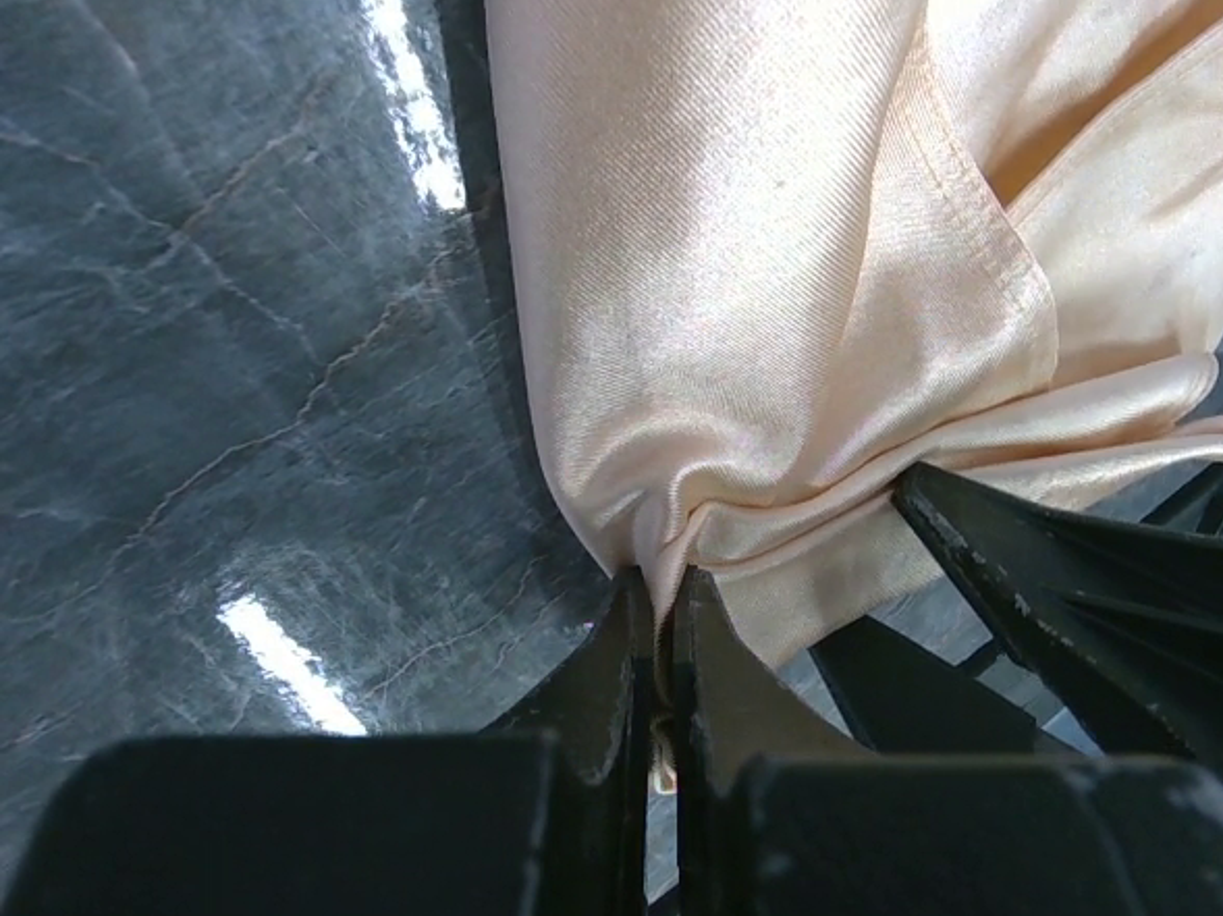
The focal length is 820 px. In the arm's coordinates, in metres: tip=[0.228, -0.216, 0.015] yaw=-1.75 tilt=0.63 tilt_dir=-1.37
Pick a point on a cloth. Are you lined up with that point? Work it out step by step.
Cloth: pixel (846, 233)
Spot straight below the gripper: (638, 556)
Gap right in the picture ≈ 0.035 m
Gap up in the picture ≈ 0.058 m
Picture right, in the arm's axes = (cos(yaw), sin(yaw)) = (cos(-1.75), sin(-1.75)) = (-0.178, -0.984)
Picture up, in the arm's axes = (-sin(yaw), cos(yaw)) = (0.984, -0.178)
Move = gap right × picture right + gap up × picture up = 0.035 × (-0.178, -0.984) + 0.058 × (0.984, -0.178) = (0.051, -0.045) m
Goal = tip + move = (0.228, -0.216) + (0.051, -0.045) = (0.279, -0.261) m
Distance to move = √(0.051² + (-0.045)²) = 0.068 m
Lined up (within 0.02 m)? 0.068 ≥ 0.02, so no
